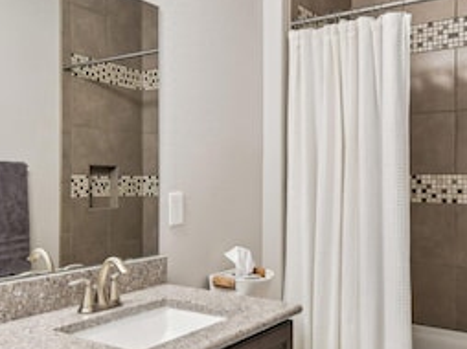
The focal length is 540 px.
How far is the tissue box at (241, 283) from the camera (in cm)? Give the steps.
Endpoints: (208, 277), (273, 286)
Physical span ≈ 25.3 cm
Apparent span = √((273 − 208)² + (286 − 277)²) = 66 px
Distance from the camera = focal length × physical span / apparent span = 540 × 25.3 / 66 = 207.0 cm
